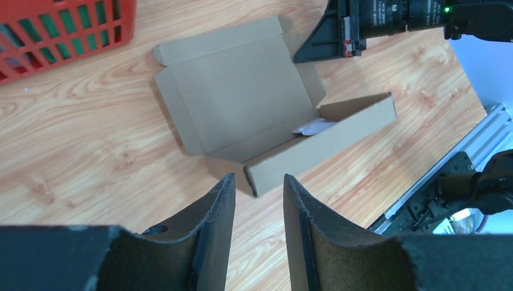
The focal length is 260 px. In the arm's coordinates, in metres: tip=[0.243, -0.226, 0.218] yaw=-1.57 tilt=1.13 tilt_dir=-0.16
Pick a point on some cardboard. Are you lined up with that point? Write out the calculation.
Cardboard: pixel (241, 96)
Where the gripper would land if it went straight down: (206, 193)
Gap right in the image ≈ 0.042 m
Gap up in the image ≈ 0.140 m
Image right, in the arm's axes = (cos(yaw), sin(yaw)) = (cos(-1.57), sin(-1.57)) = (0.001, -1.000)
Image up, in the arm's axes = (-sin(yaw), cos(yaw)) = (1.000, 0.001)
Move = gap right × image right + gap up × image up = 0.042 × (0.001, -1.000) + 0.140 × (1.000, 0.001) = (0.140, -0.042) m
Goal = tip + move = (0.243, -0.226) + (0.140, -0.042) = (0.383, -0.268) m
Length of the move = √(0.140² + (-0.042)²) = 0.146 m
Lined up (within 0.02 m)? 0.146 ≥ 0.02, so no
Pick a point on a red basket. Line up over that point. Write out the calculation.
Red basket: pixel (55, 31)
Where the gripper would land if it went straight down: (206, 193)
Gap right in the image ≈ -0.160 m
Gap up in the image ≈ 0.140 m
Image right, in the arm's axes = (cos(yaw), sin(yaw)) = (cos(-1.57), sin(-1.57)) = (0.001, -1.000)
Image up, in the arm's axes = (-sin(yaw), cos(yaw)) = (1.000, 0.001)
Move = gap right × image right + gap up × image up = -0.160 × (0.001, -1.000) + 0.140 × (1.000, 0.001) = (0.140, 0.160) m
Goal = tip + move = (0.243, -0.226) + (0.140, 0.160) = (0.383, -0.066) m
Length of the move = √(0.140² + 0.160²) = 0.213 m
Lined up before the move (within 0.02 m)? 0.213 ≥ 0.02, so no
